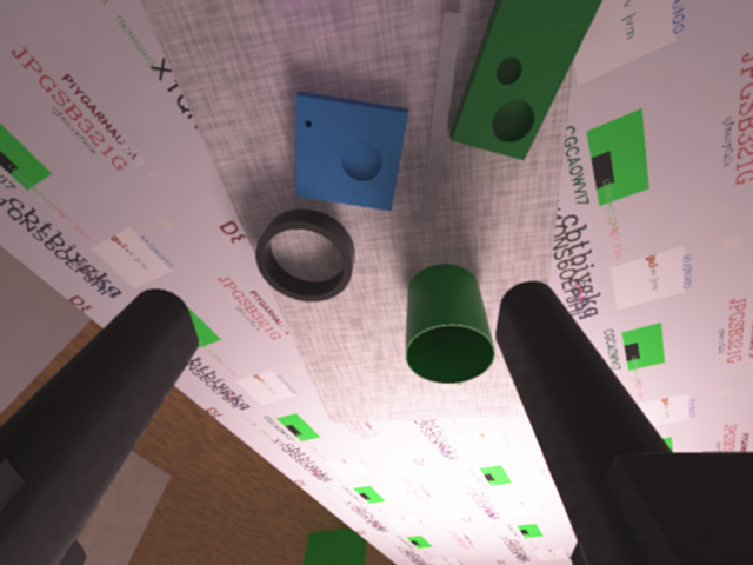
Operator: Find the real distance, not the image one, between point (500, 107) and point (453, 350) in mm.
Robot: 220
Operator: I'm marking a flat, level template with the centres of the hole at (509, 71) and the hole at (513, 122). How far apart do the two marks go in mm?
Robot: 33
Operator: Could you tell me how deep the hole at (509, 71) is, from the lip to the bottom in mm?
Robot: 8
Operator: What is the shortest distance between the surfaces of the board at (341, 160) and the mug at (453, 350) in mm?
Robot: 75
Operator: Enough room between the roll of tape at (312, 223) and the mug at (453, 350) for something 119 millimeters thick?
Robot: nope
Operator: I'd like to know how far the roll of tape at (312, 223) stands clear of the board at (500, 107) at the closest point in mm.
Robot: 122
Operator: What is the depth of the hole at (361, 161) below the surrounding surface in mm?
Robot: 5
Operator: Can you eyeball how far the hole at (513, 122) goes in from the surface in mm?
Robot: 11
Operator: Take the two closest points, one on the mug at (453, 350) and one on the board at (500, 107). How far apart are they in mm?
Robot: 115
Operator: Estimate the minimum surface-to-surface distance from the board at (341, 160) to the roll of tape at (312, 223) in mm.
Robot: 16
